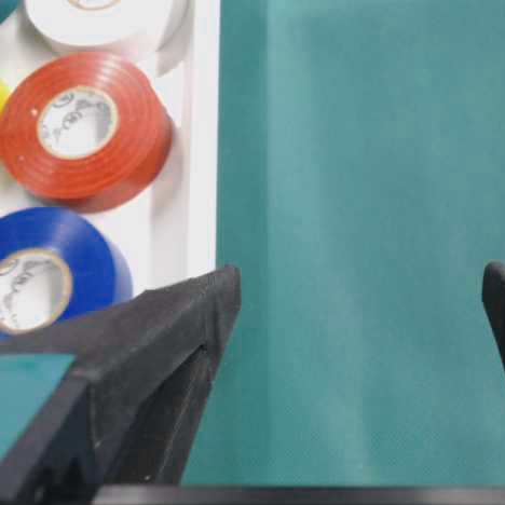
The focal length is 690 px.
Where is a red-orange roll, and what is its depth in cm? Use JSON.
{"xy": [87, 128], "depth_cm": 31.4}
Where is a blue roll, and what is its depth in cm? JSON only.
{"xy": [60, 269], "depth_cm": 28.5}
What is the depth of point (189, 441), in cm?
14.2
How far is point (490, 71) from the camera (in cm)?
32.1
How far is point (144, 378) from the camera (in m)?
0.112
